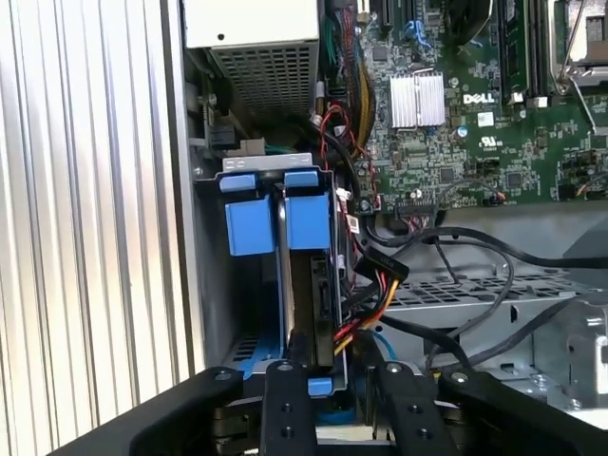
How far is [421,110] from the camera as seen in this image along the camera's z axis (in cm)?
31.1

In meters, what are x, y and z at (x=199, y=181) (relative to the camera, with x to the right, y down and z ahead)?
(-0.052, -0.025, 0.184)

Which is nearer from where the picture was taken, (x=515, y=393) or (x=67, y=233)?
(x=515, y=393)

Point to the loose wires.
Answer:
(375,286)

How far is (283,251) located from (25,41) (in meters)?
0.333

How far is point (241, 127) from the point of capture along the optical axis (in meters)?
0.252

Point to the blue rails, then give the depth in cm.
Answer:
(257,214), 18.6 cm

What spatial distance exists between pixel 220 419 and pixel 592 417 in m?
0.179

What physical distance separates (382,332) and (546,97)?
235mm

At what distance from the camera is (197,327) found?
0.180 metres

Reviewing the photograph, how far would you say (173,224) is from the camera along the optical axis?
34.5 cm

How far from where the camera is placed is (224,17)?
0.173 meters

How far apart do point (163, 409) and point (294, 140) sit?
0.260 metres

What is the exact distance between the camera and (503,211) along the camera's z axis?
1.087ft

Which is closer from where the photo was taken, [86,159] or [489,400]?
[489,400]

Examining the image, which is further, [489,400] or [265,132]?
[265,132]

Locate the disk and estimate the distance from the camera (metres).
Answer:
[309,295], 0.194 metres

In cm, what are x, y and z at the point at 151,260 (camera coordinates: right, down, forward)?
(-14.2, 2.6, 34.8)

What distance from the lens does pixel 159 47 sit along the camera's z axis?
336 mm

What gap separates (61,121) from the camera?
34.0cm
